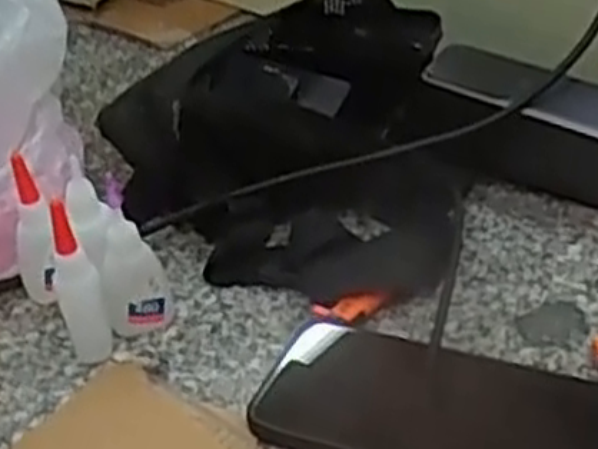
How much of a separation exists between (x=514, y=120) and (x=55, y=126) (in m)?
0.299

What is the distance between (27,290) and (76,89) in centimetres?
27.9

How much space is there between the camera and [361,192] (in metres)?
0.611

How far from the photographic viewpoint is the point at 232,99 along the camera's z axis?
24.06 inches

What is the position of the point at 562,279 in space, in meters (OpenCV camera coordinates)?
(0.142, 0.030, 0.567)

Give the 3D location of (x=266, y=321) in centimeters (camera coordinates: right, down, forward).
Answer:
(-1.7, 5.2, 56.5)

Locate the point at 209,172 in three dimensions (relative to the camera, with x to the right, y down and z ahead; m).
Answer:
(-0.053, -0.031, 0.613)

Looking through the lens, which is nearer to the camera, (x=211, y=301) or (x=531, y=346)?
(x=531, y=346)

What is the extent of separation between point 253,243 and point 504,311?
147mm

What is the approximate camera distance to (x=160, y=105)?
621mm

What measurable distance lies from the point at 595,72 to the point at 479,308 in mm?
191

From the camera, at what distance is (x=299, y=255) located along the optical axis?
59.4 centimetres

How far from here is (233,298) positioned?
583mm

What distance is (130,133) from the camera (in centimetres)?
63.4

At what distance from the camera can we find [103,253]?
1.780ft

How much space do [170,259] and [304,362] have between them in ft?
0.466

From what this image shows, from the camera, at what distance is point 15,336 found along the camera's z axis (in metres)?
0.577

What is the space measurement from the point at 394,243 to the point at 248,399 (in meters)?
0.121

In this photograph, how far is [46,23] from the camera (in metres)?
0.708
